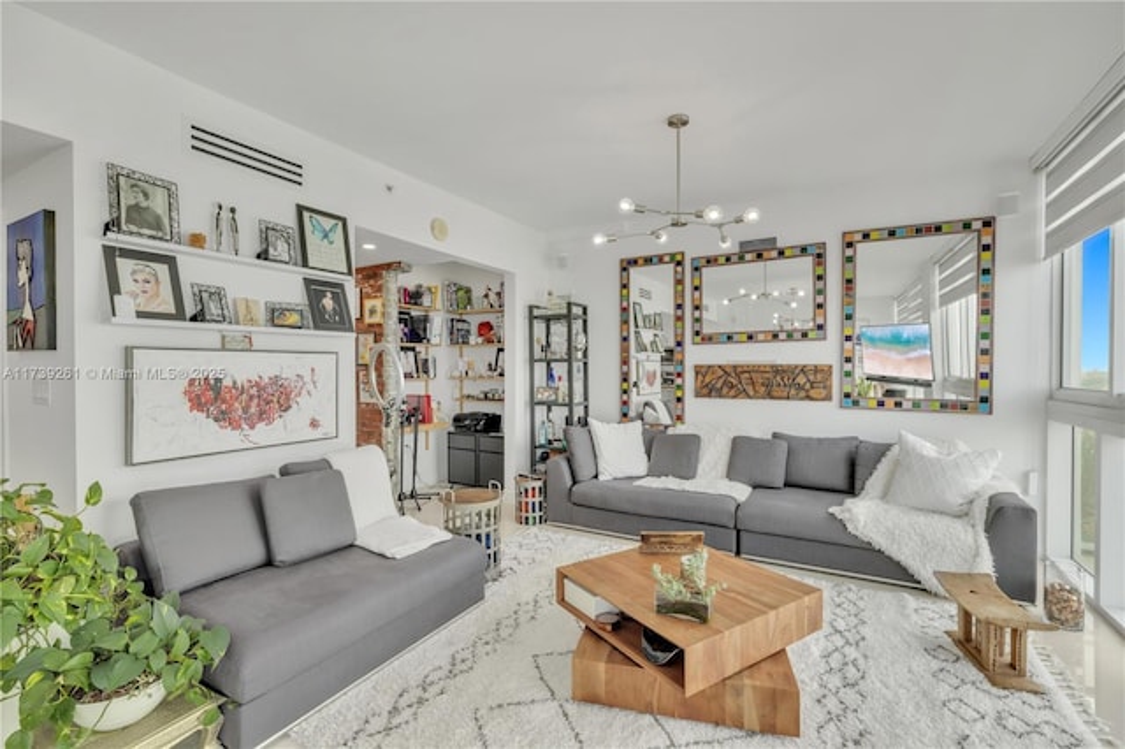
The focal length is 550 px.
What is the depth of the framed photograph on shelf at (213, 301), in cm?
274.4
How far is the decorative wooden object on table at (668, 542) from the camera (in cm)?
273.8
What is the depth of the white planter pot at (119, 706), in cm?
136.1
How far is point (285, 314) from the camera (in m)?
3.096
